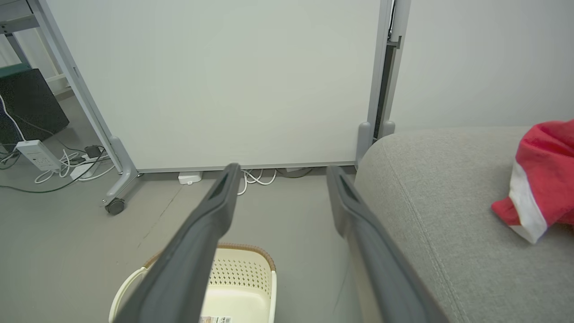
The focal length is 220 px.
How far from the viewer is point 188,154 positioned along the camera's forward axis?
88.3 cm

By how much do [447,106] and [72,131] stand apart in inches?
92.28

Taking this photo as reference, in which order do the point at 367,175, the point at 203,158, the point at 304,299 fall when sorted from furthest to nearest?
the point at 203,158, the point at 304,299, the point at 367,175

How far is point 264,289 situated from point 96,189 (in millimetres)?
943

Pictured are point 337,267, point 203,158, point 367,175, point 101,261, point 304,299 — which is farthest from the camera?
point 203,158

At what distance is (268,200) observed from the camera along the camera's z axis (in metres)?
0.83

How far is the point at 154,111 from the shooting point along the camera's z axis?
2.569 ft

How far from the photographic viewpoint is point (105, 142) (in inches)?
38.12

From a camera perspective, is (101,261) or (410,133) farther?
(101,261)

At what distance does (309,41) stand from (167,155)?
0.69m

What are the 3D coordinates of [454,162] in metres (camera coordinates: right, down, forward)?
(0.271, 0.003, 0.343)

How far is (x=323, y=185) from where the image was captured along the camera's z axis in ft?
2.87

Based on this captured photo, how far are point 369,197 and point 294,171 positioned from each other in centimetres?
55.0

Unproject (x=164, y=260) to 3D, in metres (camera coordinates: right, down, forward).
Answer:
(-0.034, 0.029, 0.062)

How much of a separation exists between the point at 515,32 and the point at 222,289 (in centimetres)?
105.0

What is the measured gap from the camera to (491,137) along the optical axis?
391 mm

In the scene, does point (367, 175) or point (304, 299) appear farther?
point (304, 299)

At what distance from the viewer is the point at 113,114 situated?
80.2 centimetres

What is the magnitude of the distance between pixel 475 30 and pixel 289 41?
515 mm

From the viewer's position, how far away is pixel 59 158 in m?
1.23

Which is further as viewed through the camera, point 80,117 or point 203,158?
point 80,117

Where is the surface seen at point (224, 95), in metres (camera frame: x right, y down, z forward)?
(-0.201, -0.216, 0.736)

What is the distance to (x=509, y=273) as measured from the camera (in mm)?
199
